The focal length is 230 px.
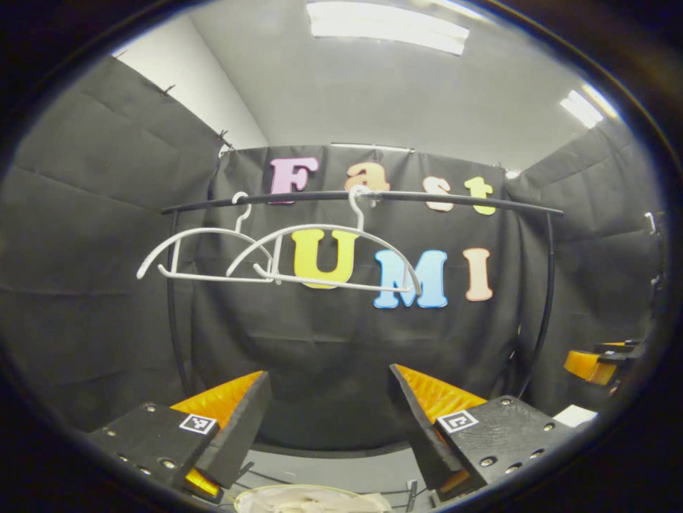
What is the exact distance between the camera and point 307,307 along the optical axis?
3.127 ft

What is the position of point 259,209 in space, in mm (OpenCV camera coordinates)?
(-403, -263, 1048)

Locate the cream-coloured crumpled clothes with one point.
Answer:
(312, 498)

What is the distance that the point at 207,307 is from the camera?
36.09 inches

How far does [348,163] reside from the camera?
1.09 metres

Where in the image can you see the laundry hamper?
(241,496)

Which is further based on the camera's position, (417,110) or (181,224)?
(417,110)

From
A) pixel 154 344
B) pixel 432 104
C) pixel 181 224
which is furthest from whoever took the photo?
pixel 432 104

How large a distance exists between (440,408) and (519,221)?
1.38 m

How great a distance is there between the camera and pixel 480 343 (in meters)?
0.91

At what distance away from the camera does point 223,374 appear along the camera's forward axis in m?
0.85

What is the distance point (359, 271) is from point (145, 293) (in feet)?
3.23

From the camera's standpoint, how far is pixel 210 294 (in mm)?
931

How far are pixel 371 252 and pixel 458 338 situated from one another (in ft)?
2.07

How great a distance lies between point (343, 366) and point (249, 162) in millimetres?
1320

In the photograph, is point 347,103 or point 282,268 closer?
point 282,268

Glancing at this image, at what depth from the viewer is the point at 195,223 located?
101.5 centimetres

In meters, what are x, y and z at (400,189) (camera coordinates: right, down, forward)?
(0.286, -0.367, 1.028)

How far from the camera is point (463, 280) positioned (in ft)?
3.19

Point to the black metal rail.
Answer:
[370,195]
